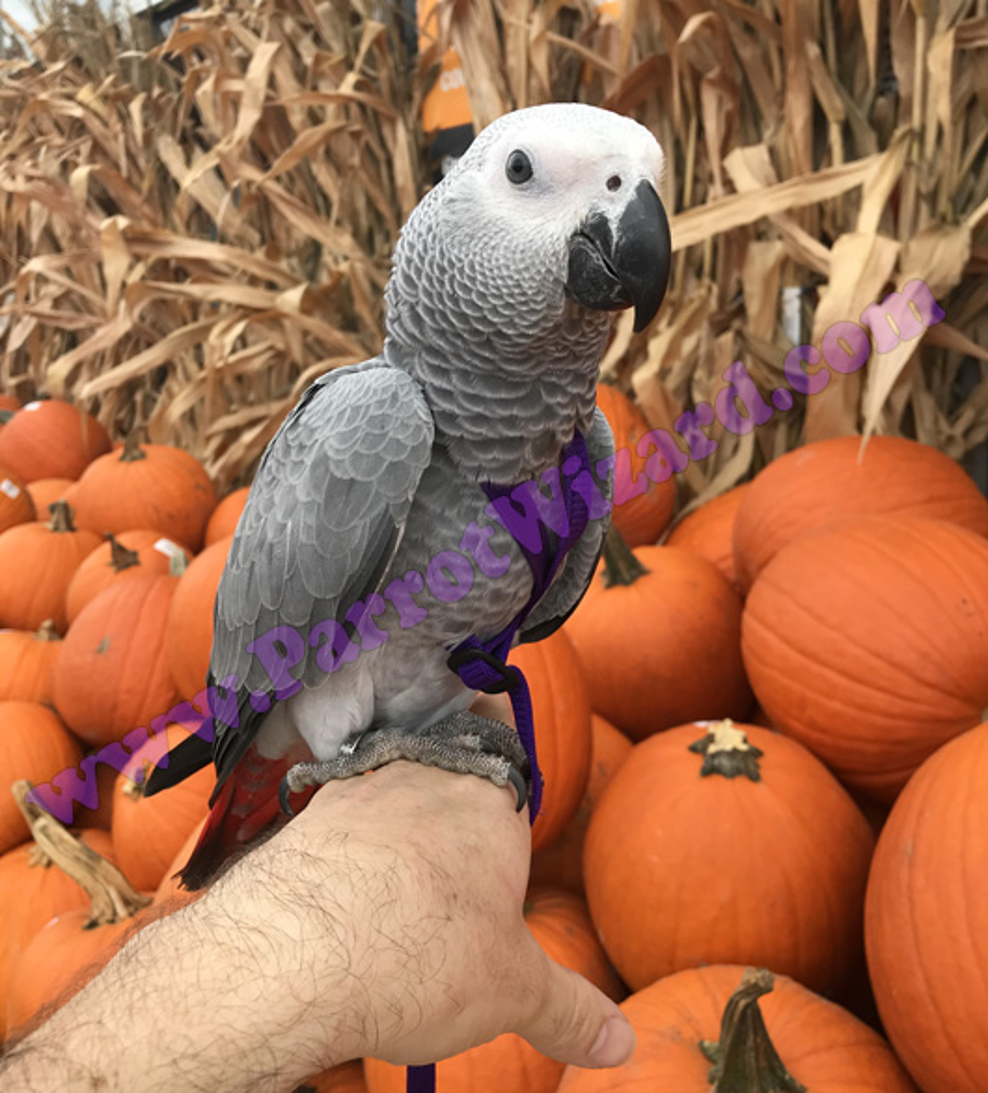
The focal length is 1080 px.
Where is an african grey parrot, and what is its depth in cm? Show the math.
Pixel: (422, 469)
Endpoints: (198, 883), (612, 116)
Size in pixels = sqrt((612 - 198)^2 + (883 - 116)^2) = 872 px
Real size ≈ 30.0 cm
Distance from the camera = focal length * real size / size in pixels = 1080 * 30.0 / 872 = 37.2 cm
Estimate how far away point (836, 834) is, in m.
0.483
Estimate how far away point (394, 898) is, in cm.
31.0
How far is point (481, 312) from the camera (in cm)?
34.8
